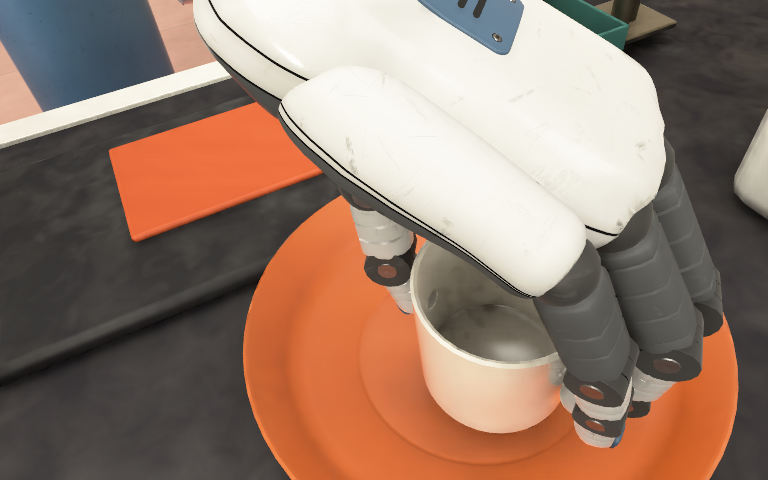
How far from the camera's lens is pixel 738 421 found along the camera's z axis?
0.33 metres

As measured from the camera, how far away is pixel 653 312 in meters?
0.18

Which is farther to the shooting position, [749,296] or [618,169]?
[749,296]

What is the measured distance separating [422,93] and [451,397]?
17.3cm

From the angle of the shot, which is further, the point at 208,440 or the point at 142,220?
the point at 142,220

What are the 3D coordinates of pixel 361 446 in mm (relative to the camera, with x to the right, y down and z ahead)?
(-13, 118, 322)

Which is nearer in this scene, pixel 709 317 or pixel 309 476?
pixel 709 317

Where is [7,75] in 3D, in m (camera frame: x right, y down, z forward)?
(-1.548, -0.677, 2.319)

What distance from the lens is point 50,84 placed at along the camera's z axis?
916 mm

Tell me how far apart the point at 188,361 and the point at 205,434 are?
0.189ft

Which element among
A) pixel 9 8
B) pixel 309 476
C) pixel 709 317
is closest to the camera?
pixel 709 317

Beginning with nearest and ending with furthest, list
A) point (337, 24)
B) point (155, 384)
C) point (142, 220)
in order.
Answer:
point (337, 24)
point (155, 384)
point (142, 220)

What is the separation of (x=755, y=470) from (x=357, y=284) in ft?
0.85

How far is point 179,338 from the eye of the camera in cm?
39.9

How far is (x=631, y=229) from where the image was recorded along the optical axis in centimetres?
16.1

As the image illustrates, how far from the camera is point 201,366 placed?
0.38 meters

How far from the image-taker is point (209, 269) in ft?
1.37

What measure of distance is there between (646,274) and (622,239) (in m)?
0.02

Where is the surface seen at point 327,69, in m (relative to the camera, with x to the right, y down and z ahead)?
(-0.014, -0.043, 0.141)

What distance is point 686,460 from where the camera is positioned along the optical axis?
0.917ft

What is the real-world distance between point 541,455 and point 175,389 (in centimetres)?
23.3

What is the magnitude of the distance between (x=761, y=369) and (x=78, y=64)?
1001 mm

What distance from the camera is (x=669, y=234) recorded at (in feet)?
0.62
